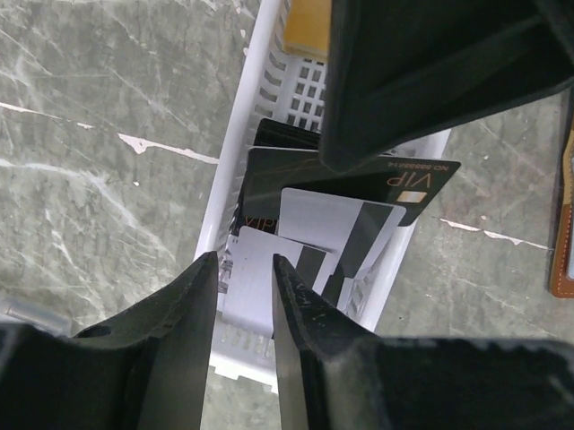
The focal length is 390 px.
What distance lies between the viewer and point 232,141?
20.3 centimetres

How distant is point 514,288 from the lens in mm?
251

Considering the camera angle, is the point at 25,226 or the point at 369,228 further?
the point at 25,226

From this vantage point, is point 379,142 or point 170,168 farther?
point 170,168

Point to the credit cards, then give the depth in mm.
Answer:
(334, 224), 195 mm

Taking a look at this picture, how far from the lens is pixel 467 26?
99mm

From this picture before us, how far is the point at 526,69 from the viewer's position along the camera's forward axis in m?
0.105

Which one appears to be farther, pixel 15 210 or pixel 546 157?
pixel 15 210

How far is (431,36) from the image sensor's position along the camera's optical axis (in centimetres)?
10.3

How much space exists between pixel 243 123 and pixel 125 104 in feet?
0.315

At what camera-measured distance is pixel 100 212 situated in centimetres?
25.8

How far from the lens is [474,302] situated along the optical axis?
0.832 ft

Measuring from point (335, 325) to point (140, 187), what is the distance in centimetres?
20.7

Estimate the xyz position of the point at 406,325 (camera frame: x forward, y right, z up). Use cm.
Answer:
(25.9, 7.8, -7.3)

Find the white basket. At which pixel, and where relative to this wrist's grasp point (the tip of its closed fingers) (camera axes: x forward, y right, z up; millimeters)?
[233,143], offset (55, -12, 56)

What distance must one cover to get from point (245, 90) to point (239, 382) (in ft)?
0.653

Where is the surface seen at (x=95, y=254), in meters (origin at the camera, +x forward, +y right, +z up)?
(0.263, -0.135, -0.028)

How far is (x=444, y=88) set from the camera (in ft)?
0.379

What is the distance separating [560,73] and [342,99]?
0.180 feet
